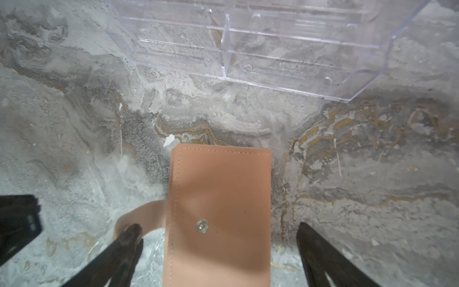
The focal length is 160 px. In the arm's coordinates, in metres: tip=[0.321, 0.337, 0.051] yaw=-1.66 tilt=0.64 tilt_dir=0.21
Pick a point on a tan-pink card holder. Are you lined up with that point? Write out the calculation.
Tan-pink card holder: at (218, 199)
Spot straight below the gripper: (221, 224)
Offset right in the image ~ -0.002 m
Offset up in the image ~ 0.015 m
Image right, in the arm's axes = (cos(yaw), sin(yaw)) = (cos(-1.66), sin(-1.66)) = (-0.089, -0.996)
Image up, in the arm's axes = (-sin(yaw), cos(yaw)) = (0.996, -0.089)
Move = offset right * image right + offset up * image up = -0.002 * (-0.089, -0.996) + 0.015 * (0.996, -0.089) = (0.015, 0.001) m
Target = tip + move = (0.321, 0.337) + (0.015, 0.001) = (0.336, 0.338) m
Length of the move = sqrt(0.015**2 + 0.001**2) = 0.015 m
Lined up (within 0.02 m)? 0.015 < 0.02, so yes
